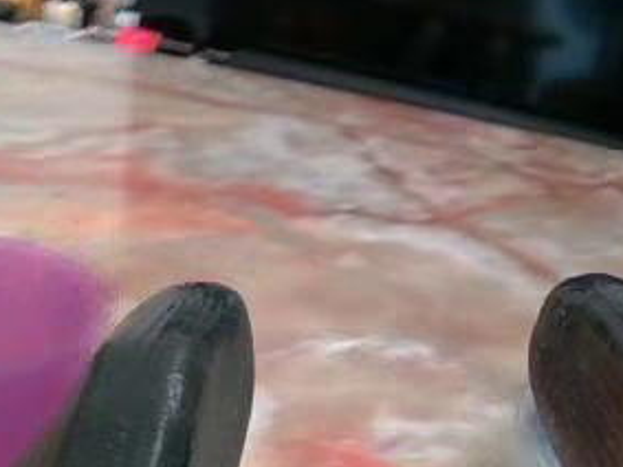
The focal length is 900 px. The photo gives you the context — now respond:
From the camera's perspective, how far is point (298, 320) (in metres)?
0.446

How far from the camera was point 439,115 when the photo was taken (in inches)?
35.96

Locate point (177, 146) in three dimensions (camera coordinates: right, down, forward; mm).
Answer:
(-99, -64, 668)

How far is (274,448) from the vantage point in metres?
0.344

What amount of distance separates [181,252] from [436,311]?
143 mm

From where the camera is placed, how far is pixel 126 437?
0.217ft

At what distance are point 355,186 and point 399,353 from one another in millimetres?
240

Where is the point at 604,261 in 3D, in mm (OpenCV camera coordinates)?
(201, 19, 608)

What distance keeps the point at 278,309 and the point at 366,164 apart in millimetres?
283

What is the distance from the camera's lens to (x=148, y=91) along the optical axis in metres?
0.804

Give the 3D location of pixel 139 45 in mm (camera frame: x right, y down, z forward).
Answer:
(-255, -280, 1346)

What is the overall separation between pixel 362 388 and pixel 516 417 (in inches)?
2.77

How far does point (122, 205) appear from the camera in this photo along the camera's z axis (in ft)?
1.779

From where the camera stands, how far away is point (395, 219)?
0.604m

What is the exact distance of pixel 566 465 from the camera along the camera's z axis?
0.097 meters

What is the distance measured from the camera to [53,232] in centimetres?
48.9

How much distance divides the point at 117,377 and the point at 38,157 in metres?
0.549

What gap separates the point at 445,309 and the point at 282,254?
0.326ft
